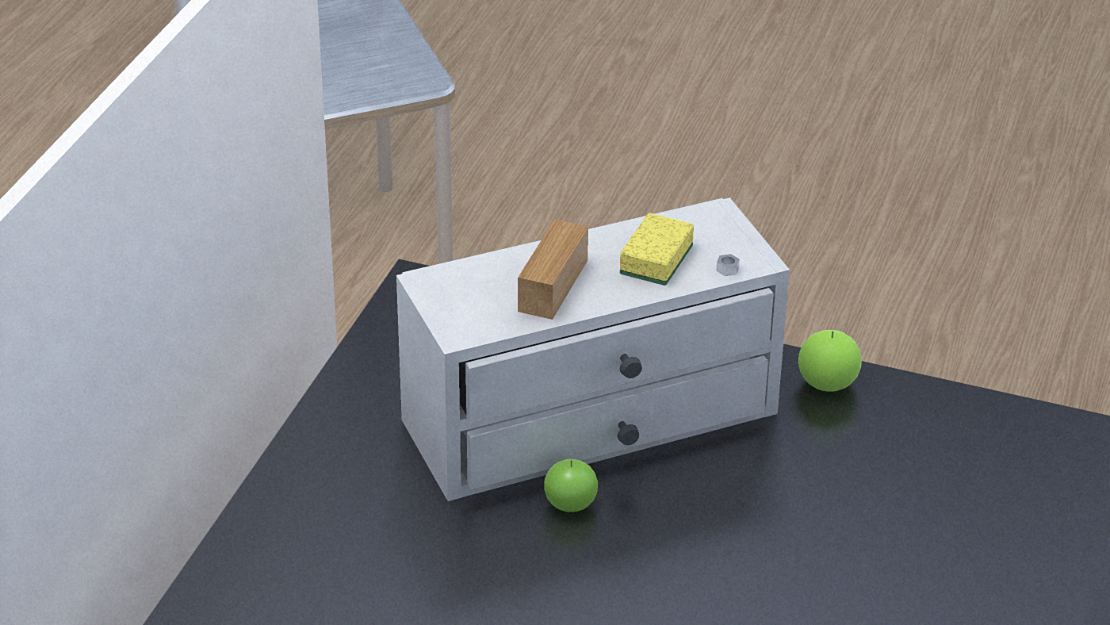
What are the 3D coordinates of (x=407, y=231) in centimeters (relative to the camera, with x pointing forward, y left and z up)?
(478.3, 29.1, 16.1)

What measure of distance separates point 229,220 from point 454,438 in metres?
0.422

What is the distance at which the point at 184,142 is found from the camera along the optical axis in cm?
288.9

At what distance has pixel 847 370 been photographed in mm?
3115

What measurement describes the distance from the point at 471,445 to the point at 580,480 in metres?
0.139

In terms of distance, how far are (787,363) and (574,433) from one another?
37.1cm

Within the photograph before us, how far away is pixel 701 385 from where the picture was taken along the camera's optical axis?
3.019m

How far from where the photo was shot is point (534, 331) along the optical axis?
9.441ft

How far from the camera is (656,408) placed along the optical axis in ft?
9.883

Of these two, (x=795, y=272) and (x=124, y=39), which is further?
(x=124, y=39)

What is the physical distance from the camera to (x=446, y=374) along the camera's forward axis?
112.56 inches

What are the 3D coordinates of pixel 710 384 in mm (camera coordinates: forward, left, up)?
(3024, -194, -90)

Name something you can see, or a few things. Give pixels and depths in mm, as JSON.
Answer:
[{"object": "sponge", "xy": [656, 249], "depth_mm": 2956}]

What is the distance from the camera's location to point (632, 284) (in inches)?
116.31

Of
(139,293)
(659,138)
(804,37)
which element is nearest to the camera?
(139,293)

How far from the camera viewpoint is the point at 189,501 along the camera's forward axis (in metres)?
3.135

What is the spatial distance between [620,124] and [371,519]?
2.276 metres

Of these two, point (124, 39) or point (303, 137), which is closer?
point (303, 137)
